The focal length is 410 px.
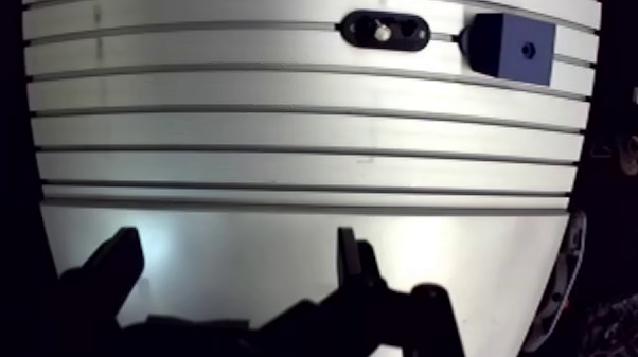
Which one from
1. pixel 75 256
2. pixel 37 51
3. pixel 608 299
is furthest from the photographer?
pixel 608 299

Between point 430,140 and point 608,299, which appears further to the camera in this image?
point 608,299

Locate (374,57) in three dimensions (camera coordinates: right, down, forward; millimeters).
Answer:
(65, -142, 460)

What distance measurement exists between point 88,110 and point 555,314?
79.5 centimetres

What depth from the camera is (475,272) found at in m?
0.568

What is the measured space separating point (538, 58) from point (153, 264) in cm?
56.0

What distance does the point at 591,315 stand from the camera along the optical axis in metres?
1.837

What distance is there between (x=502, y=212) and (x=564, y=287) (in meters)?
0.203

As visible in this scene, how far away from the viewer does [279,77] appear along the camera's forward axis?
46.3cm

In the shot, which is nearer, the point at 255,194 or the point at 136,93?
the point at 136,93

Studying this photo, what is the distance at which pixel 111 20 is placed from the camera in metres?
0.420

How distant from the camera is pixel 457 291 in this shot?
578 mm

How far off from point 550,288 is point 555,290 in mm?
16

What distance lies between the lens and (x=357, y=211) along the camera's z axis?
522 millimetres

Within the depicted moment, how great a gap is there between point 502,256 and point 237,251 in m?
0.388

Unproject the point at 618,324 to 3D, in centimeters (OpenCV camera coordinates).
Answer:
(173.6, 82.5, 175.9)

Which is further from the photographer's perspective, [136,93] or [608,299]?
[608,299]

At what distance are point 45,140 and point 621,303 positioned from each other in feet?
8.758

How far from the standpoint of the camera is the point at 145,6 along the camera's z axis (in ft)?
1.375

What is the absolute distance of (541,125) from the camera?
1.663 ft

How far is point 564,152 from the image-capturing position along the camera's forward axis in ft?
1.697

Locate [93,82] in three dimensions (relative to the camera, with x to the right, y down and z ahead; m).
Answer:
(-0.283, -0.124, 0.446)

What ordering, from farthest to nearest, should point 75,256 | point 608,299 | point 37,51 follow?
point 608,299 > point 75,256 > point 37,51
